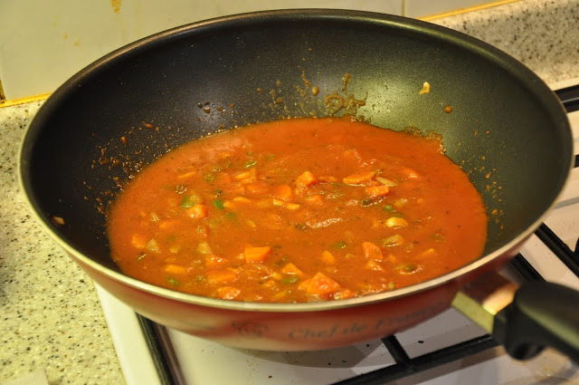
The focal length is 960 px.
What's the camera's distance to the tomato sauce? 51.4 cm
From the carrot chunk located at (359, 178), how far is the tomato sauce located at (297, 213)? 4.6 cm
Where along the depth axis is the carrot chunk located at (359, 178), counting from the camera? 53.7 cm
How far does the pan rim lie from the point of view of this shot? 55.1 cm
